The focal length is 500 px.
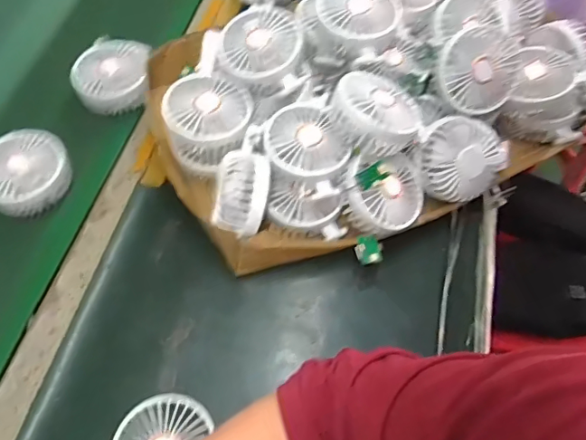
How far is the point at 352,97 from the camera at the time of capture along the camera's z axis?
1.538 feet

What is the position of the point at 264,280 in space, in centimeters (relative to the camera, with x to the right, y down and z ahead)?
(-3.0, 6.5, 54.5)

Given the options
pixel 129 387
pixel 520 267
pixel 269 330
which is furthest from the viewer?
pixel 520 267

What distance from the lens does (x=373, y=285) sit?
536 millimetres

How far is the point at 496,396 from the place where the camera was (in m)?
0.244

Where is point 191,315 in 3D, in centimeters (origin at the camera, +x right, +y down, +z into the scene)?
(-10.2, 9.6, 50.8)

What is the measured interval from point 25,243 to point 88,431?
9.72 inches

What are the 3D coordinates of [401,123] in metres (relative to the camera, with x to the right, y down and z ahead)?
(0.104, -0.092, 0.478)

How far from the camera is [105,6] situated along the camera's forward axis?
0.717 m

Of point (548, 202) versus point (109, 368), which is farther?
point (548, 202)

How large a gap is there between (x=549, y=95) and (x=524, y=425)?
0.413m

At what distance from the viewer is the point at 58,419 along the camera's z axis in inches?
17.31

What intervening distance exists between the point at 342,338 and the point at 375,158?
186 mm

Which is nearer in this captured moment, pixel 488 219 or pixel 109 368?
pixel 109 368

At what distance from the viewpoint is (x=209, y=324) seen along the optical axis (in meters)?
0.510

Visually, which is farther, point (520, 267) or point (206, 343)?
point (520, 267)

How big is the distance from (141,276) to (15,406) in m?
0.155

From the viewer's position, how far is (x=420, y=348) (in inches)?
19.73

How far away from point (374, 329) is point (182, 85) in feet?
1.055

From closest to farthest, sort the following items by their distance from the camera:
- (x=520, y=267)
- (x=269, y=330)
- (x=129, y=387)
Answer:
1. (x=129, y=387)
2. (x=269, y=330)
3. (x=520, y=267)

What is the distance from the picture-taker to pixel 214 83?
0.532m

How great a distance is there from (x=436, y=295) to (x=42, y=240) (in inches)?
17.50

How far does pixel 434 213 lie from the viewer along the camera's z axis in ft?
1.772
